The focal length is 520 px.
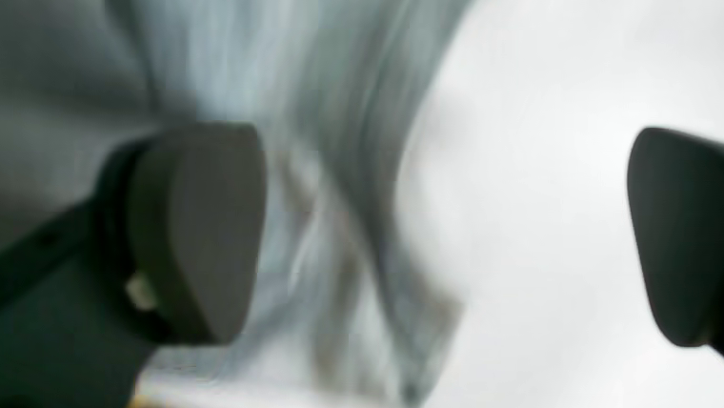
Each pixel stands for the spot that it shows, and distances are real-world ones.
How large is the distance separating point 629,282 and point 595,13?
0.337 feet

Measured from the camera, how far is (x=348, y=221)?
0.643ft

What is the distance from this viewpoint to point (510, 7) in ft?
0.570

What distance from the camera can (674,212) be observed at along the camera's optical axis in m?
0.075

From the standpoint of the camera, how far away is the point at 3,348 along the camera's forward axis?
60 mm

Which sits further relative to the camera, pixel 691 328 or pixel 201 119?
pixel 201 119

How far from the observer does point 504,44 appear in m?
0.177

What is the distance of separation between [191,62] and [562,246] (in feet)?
0.488

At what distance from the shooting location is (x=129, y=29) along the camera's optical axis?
0.614ft

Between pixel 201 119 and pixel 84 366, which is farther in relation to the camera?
pixel 201 119

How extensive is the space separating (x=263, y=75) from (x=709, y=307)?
6.10 inches

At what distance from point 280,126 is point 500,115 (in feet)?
0.256

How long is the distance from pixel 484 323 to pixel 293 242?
8.0 cm

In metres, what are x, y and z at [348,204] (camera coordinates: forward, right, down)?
(0.194, -0.004, 0.000)

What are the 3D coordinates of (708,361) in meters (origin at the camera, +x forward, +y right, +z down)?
(0.197, 0.142, 0.065)

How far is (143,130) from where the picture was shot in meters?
0.195

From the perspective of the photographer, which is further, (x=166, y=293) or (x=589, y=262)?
(x=589, y=262)

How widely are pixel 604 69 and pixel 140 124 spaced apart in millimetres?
165

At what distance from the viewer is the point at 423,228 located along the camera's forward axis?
196 millimetres

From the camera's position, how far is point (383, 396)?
212 millimetres

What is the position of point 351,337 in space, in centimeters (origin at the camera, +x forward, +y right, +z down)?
(20.8, -0.3, 5.2)
